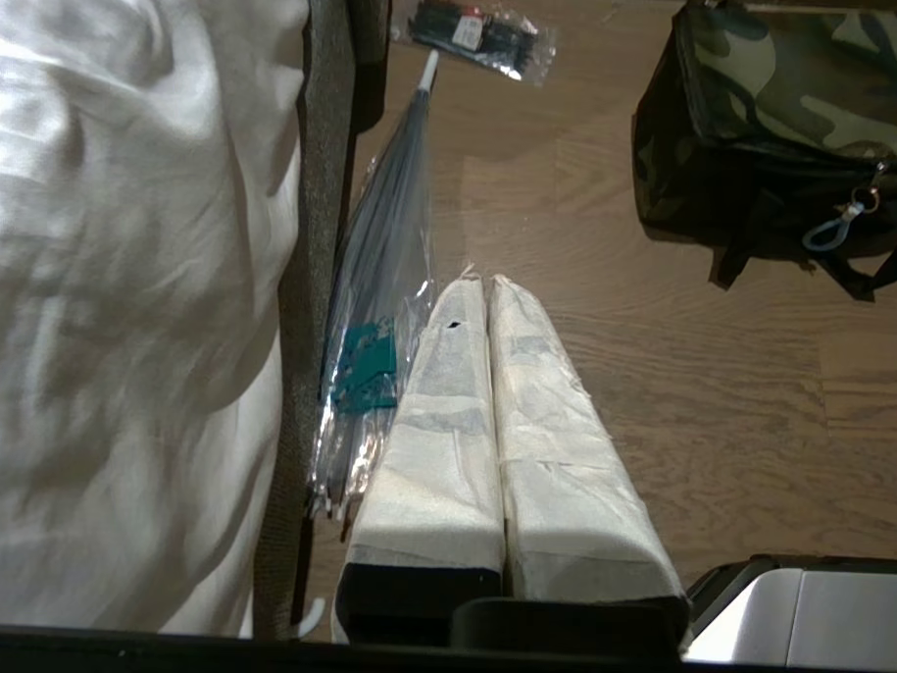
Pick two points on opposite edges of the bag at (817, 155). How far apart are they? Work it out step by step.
Actual span: about 26.8 cm
Edges: (812, 258), (825, 13)
Span in pixels = sqrt((825 - 812)^2 + (258 - 13)^2) = 245 px
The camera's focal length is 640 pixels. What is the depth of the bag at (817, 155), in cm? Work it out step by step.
Distance from the camera = focal length * actual span / span in pixels = 640 * 26.8 / 245 = 70.0 cm
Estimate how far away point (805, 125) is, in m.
0.64
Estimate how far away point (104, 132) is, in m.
0.22
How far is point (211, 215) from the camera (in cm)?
27.9
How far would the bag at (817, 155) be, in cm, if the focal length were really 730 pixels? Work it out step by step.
Distance from the camera = focal length * actual span / span in pixels = 730 * 26.8 / 245 = 79.9 cm
